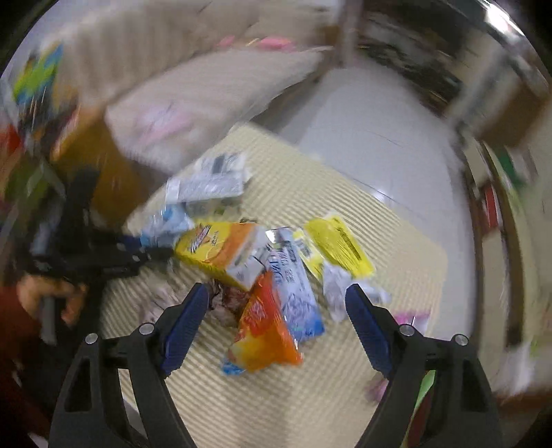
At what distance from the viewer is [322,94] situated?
1430 millimetres

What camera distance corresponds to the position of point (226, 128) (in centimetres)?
56.2

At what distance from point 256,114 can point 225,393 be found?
79.0 cm

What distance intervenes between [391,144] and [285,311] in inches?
58.53

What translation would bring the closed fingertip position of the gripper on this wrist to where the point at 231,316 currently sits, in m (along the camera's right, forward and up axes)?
(-0.050, 0.087, -0.055)

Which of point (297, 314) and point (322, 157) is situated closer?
point (297, 314)

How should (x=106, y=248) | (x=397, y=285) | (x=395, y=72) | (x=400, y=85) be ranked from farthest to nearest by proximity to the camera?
(x=395, y=72)
(x=400, y=85)
(x=397, y=285)
(x=106, y=248)

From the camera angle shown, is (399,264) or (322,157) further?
(322,157)

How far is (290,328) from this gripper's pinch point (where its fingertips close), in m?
0.114

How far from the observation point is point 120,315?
0.712 feet

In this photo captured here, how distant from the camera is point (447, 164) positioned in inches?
52.85

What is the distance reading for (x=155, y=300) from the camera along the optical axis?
0.239 m

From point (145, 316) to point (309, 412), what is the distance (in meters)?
0.252

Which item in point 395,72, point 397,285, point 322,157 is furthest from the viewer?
point 395,72

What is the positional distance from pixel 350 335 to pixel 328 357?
1.71 inches

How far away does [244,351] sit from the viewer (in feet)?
0.567

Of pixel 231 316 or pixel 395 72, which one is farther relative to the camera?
pixel 395 72

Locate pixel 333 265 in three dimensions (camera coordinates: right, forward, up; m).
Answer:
(0.070, 0.253, -0.041)

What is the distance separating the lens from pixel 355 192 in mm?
366

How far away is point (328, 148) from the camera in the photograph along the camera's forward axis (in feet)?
3.605

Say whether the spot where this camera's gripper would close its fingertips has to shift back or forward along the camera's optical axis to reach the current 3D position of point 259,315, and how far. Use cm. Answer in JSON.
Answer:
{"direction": "forward", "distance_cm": 4.8}

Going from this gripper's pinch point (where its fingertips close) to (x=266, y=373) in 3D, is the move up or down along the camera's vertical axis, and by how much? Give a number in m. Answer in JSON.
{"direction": "down", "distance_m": 0.138}

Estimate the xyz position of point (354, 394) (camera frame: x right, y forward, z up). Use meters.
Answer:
(0.108, 0.216, -0.225)

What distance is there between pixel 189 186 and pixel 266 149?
0.603 feet

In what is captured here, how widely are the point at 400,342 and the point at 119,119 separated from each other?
81.6 cm

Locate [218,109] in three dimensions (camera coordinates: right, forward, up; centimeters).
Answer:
(-16.9, 53.0, 36.3)

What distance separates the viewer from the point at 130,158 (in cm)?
41.2
